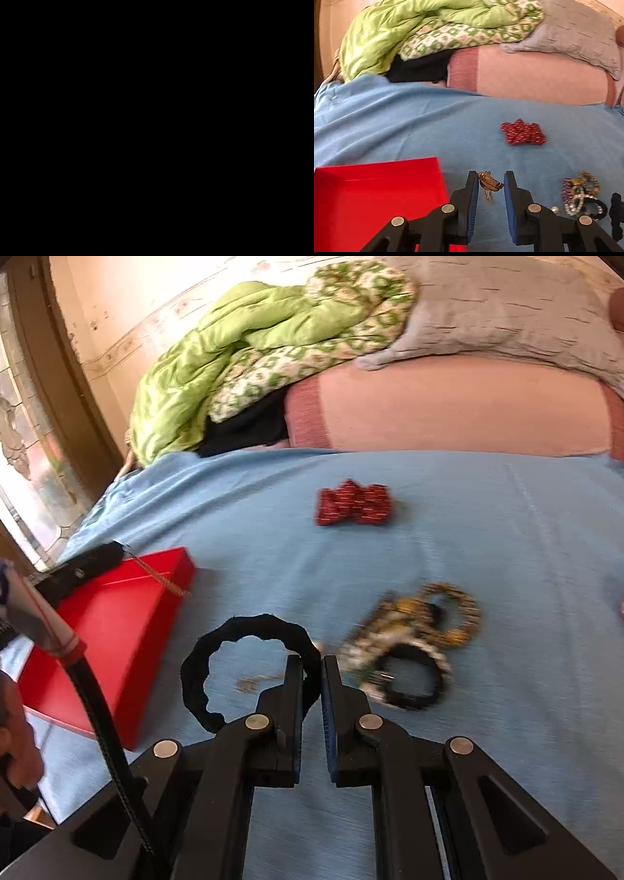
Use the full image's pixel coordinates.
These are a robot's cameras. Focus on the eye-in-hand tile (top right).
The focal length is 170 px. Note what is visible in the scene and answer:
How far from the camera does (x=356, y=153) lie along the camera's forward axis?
27.1 cm

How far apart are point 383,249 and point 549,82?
2.174ft

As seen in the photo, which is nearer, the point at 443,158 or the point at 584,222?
the point at 584,222

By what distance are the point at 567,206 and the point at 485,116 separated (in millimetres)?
299

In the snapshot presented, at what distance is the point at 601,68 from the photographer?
1.908ft

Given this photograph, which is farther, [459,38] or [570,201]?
[459,38]

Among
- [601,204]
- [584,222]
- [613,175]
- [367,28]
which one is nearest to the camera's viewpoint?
[584,222]

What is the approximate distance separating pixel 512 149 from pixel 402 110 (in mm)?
302

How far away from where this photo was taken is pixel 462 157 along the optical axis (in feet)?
1.02

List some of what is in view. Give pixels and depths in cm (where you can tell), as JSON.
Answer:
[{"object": "red tray", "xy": [366, 196], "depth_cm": 20.8}, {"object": "green quilt", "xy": [428, 20], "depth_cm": 54.3}, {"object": "gold necklace", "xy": [489, 182]}, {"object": "blue bedspread", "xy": [384, 120], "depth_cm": 38.1}, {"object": "red scrunchie", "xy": [523, 132], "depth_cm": 34.1}]

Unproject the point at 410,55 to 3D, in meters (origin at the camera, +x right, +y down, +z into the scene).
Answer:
(-0.221, -0.254, 0.544)

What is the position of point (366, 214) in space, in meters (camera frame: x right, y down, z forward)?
(-0.154, 0.123, 0.183)

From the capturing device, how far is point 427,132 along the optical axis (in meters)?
0.36

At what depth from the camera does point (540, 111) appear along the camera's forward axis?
0.51 metres

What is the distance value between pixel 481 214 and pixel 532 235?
17.3 cm

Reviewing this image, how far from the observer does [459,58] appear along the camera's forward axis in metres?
0.56

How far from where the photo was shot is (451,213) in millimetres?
73

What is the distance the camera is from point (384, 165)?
0.23m
